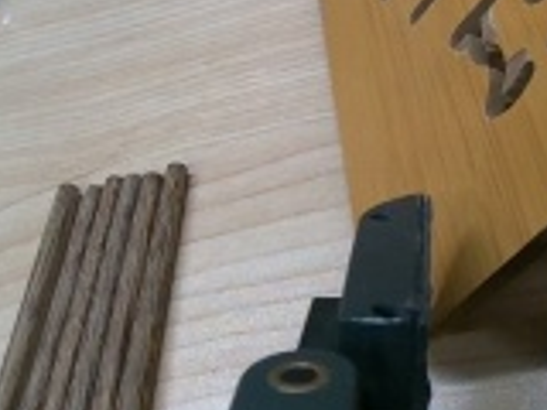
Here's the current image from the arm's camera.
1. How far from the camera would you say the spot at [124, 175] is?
18.5 cm
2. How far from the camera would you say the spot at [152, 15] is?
21.7 cm
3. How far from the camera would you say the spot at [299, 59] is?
17.8 cm
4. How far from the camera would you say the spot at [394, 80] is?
13.2 cm
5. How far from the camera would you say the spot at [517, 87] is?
8.8 cm
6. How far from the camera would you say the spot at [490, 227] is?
9.0 cm
